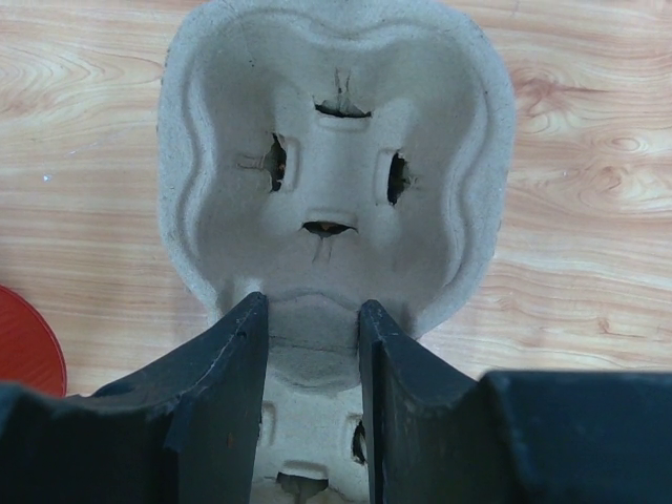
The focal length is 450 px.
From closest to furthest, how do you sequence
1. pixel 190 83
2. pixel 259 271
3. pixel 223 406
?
1. pixel 223 406
2. pixel 190 83
3. pixel 259 271

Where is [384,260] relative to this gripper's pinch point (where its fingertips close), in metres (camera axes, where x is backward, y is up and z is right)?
(-0.011, 0.014, 0.025)

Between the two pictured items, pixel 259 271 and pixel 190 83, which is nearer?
pixel 190 83

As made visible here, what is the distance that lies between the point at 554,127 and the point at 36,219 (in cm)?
26.1

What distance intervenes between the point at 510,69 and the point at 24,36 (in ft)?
0.756

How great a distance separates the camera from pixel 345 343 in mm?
146

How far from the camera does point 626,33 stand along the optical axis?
0.209 metres

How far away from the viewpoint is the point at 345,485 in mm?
198

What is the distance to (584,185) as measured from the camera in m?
0.222

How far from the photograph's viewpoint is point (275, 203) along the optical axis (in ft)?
0.562

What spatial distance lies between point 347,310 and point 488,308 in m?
0.118

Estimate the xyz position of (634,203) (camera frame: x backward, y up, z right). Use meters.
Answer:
(-0.224, 0.024, 0.149)

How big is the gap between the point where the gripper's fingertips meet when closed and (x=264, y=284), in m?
0.018

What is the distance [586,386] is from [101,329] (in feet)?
0.816

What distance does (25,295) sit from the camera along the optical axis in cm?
23.2

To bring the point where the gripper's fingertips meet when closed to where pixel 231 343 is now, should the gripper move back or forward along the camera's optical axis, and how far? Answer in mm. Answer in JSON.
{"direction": "back", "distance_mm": 50}

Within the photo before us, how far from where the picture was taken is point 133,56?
0.211 metres

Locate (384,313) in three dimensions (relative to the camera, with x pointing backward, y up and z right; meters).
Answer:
(-0.124, -0.017, 0.013)

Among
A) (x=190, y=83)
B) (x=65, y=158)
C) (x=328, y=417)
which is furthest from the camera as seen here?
(x=65, y=158)

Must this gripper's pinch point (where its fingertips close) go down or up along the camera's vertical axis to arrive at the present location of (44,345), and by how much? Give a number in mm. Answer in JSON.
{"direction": "down", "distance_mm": 31}

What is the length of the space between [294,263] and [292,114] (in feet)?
0.175

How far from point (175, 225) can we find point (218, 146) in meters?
0.028

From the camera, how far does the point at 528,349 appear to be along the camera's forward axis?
0.780ft

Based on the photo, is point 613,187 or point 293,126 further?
point 613,187

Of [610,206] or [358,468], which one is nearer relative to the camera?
[358,468]

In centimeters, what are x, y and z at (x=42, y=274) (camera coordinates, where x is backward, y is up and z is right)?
(-23.0, -1.2, -15.2)

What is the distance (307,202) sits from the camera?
0.561 ft
